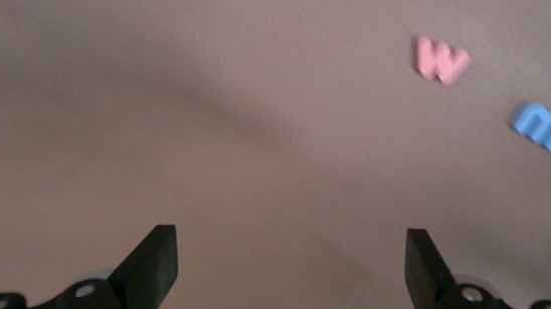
Question: Please report the left/right offset of the blue letter at (545, 126) from the gripper.
Answer: Right by 17.4 centimetres

Question: What's the approach distance from the fingertips to the blue letter at (545, 126)?
Answer: About 11.7 centimetres

